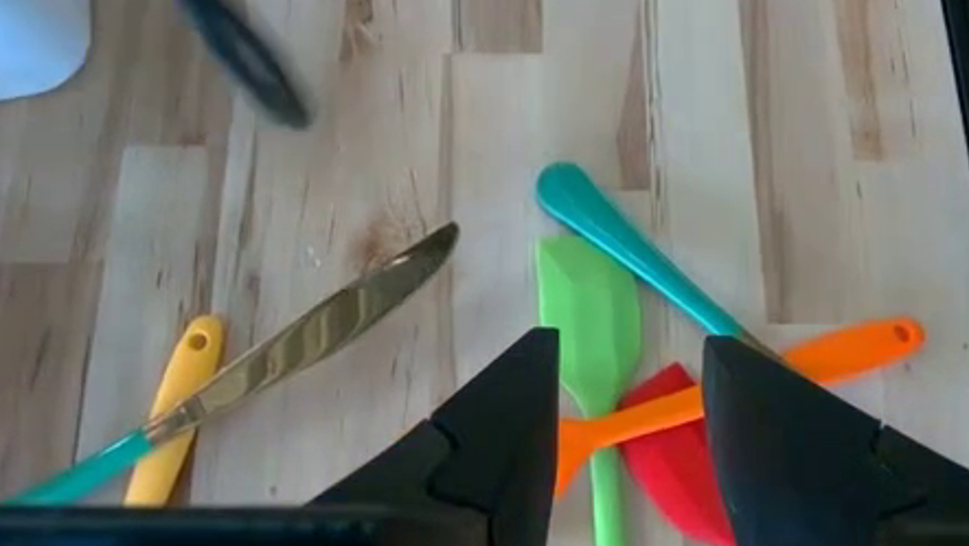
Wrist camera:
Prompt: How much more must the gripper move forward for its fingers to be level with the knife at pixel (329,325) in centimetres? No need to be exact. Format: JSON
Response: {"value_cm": 14}

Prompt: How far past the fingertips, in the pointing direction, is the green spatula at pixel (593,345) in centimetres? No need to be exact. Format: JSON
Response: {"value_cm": 15}

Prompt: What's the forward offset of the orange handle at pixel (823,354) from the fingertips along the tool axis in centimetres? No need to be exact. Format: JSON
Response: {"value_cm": 15}

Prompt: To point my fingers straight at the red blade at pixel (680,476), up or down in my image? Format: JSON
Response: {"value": "down"}

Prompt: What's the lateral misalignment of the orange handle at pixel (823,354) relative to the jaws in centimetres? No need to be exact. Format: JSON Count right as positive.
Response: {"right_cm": 9}

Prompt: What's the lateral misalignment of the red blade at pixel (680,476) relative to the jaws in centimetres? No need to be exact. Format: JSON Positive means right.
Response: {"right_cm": 3}

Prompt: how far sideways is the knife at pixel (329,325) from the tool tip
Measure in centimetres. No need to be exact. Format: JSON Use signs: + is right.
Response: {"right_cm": -10}

